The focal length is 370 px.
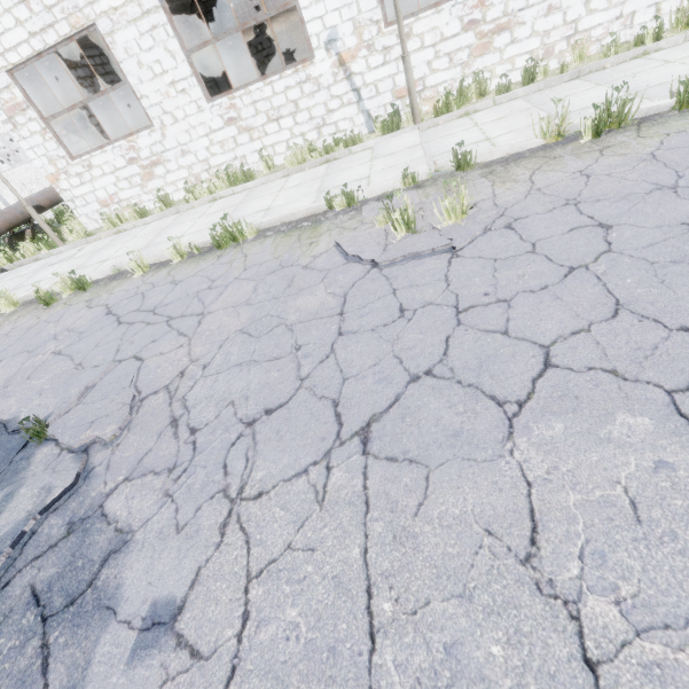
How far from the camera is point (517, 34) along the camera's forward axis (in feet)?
25.6

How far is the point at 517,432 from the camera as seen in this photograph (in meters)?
2.03

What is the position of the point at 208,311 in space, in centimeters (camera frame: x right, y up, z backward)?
(-167, 40, -450)

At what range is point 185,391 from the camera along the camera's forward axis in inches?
133

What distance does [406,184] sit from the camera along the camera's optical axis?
5.48m

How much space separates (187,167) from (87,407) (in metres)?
8.74

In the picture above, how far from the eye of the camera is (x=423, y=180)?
216 inches

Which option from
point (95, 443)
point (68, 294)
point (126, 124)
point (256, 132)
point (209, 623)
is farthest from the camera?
point (126, 124)

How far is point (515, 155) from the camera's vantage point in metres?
5.08

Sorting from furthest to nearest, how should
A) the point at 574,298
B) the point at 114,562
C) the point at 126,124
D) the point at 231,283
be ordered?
the point at 126,124
the point at 231,283
the point at 574,298
the point at 114,562

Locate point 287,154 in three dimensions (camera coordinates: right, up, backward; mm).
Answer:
(-1507, 5014, -9752)

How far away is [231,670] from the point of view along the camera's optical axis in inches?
64.2

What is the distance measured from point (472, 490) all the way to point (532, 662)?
0.69 m

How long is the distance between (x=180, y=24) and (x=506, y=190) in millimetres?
17681

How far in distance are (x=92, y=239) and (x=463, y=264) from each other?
34.5 feet

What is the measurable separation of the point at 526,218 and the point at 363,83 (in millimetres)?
6976

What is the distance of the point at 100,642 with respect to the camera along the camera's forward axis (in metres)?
1.91

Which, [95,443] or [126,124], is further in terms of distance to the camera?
[126,124]

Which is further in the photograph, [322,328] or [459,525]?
[322,328]

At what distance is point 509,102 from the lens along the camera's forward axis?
7.19 m

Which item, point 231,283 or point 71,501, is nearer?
point 71,501

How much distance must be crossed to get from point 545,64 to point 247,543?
1004 cm

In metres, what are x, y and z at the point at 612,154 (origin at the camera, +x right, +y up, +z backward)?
(3.05, 2.16, -4.17)
